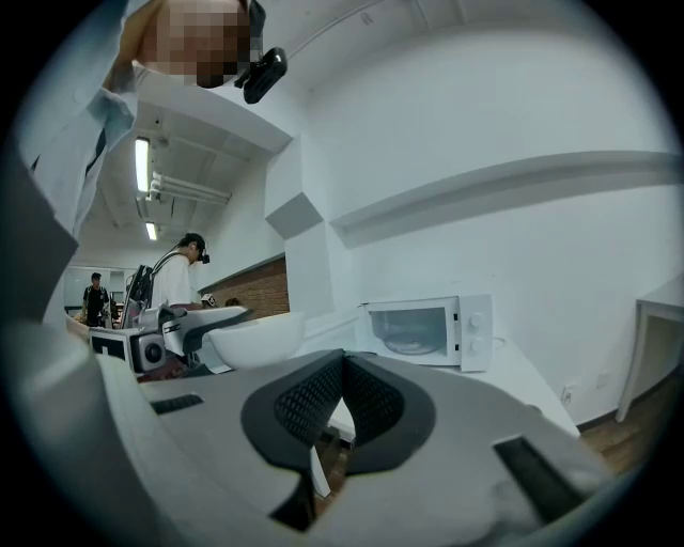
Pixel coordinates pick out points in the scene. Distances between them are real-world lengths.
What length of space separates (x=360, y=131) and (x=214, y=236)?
3088mm

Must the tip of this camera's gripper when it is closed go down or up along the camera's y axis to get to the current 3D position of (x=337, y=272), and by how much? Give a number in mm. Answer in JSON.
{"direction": "up", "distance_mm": 46}

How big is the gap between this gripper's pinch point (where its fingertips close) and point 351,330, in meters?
0.460

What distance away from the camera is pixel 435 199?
0.713 m

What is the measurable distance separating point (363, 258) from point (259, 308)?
1413 mm

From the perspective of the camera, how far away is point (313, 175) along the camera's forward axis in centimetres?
86.6

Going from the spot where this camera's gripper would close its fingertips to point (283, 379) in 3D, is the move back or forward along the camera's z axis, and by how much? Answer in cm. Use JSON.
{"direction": "back", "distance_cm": 4.0}

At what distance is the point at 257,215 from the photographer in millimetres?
1527

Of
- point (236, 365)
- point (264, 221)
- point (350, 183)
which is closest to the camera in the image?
point (236, 365)

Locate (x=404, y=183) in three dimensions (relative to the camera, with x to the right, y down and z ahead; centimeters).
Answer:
(27.9, -40.2, 65.5)

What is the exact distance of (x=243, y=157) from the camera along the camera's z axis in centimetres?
184.3

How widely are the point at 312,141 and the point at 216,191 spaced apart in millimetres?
2193

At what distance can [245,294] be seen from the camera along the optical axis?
1904mm

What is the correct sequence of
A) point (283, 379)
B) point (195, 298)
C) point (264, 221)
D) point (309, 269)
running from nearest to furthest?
point (283, 379), point (309, 269), point (264, 221), point (195, 298)

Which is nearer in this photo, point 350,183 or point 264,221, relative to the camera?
point 350,183

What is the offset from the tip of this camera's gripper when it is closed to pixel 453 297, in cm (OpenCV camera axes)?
(34.6, 2.6, 33.0)

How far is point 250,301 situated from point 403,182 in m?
1.995

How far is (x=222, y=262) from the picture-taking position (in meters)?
2.138

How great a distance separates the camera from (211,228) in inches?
109.07

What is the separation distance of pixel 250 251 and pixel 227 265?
2.663ft

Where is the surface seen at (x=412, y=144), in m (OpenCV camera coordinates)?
(0.330, -0.610, 0.623)

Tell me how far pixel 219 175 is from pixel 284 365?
126.27 inches

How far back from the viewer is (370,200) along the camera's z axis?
2.478 ft

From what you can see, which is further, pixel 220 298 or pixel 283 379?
pixel 220 298

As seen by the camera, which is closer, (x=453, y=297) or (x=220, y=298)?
(x=453, y=297)

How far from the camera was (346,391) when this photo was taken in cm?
9.5

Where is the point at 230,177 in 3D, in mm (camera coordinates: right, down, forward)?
(-1876, -1564, 2143)
